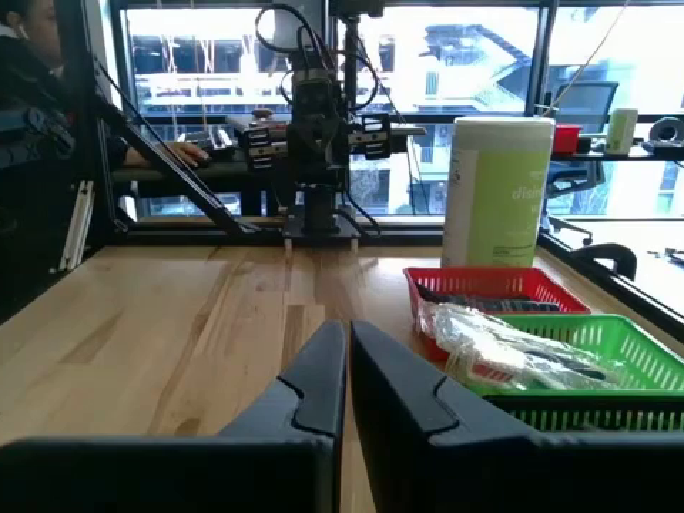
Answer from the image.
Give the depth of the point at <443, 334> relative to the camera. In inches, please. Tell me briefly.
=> Roughly 12.8 in from the viewpoint.
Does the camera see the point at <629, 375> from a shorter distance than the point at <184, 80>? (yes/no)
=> yes
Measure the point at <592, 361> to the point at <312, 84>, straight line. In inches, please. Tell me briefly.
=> Approximately 16.4 in.
